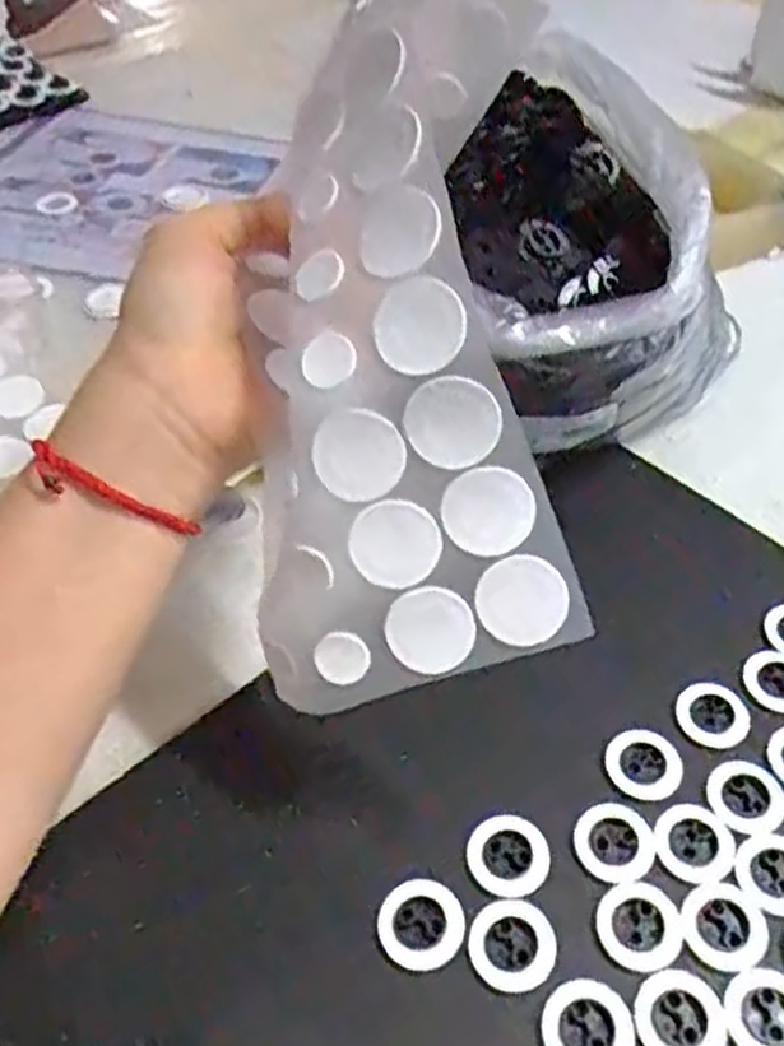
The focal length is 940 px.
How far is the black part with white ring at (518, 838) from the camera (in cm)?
33.7
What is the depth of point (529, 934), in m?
0.313
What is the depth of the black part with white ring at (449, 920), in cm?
32.0
